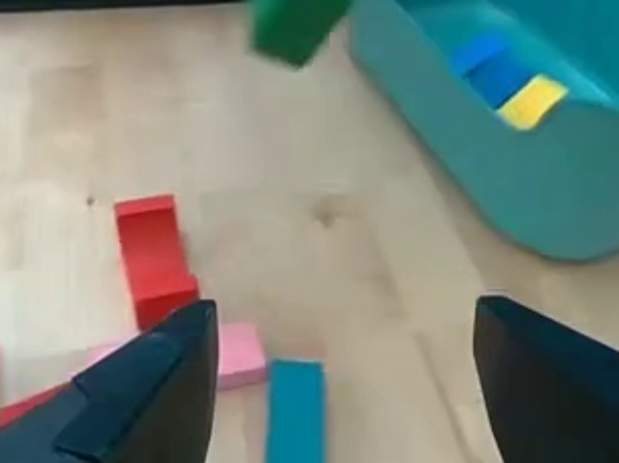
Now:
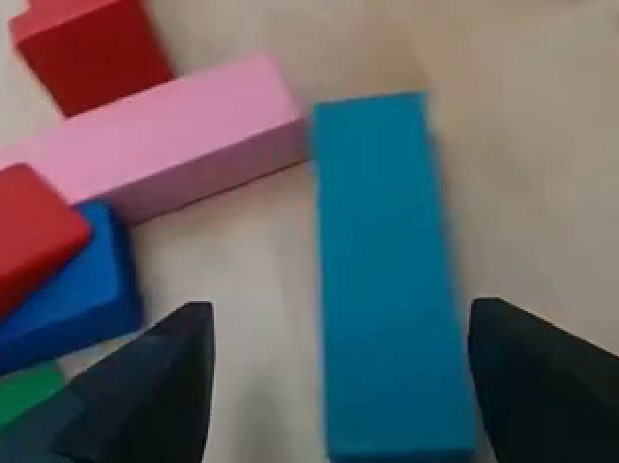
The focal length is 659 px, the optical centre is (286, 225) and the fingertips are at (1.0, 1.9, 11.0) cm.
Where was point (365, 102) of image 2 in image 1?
[297, 364]
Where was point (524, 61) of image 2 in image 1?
[371, 349]
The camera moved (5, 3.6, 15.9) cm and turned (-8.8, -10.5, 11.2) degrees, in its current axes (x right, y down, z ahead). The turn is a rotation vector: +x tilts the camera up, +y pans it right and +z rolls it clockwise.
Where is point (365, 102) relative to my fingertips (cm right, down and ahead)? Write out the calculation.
Same point in image 1: (297, 364)
Lens distortion: small
Without the rotation = (297, 364) rotated by (8.8, 10.5, -11.2) degrees = (435, 247)
Shift in y = 247 - 102 = 145 px
Pixels from centre = 247 - 225 = 22 px
Depth = (focal length * move down - pixels from centre * move ahead) / shift = (659 * 3.6 - 22 * 15.9) / 145 = (2372.4 - 349.8) / 145 = 2022.6 / 145 = 13.9 cm
Right of the camera = (x - centre x) * depth / focal length = (365 - 286) * 13.9 / 659 = 1.7 cm
Down from the camera = (y - centre y) * depth / focal length = (102 - 225) * 13.9 / 659 = -2.6 cm
From the fingertips = (right, down, depth) - fingertips = (1.7, -2.6, 13.9) - (1.0, 1.9, 11.0) = (0.7, -4.5, 2.9) cm
If I closed now, would that point be between the fingertips? no
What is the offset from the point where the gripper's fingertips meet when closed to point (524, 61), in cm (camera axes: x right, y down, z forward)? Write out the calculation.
Same point in image 1: (371, 349)
Lens distortion: small
Without the rotation = (371, 349) rotated by (8.8, 10.5, -11.2) degrees = (509, 219)
Shift in y = 219 - 61 = 158 px
Pixels from centre = 219 - 225 = -6 px
Depth = (focal length * move down - pixels from centre * move ahead) / shift = (659 * 3.6 - (-6) * 15.9) / 158 = (2372.4 - (-95.4)) / 158 = 2467.8 / 158 = 15.6 cm
Right of the camera = (x - centre x) * depth / focal length = (524 - 286) * 15.6 / 659 = 5.6 cm
Down from the camera = (y - centre y) * depth / focal length = (61 - 225) * 15.6 / 659 = -3.9 cm
From the fingertips = (right, down, depth) - fingertips = (5.6, -3.9, 15.6) - (1.0, 1.9, 11.0) = (4.6, -5.8, 4.6) cm
If I closed now, would that point be between the fingertips? no
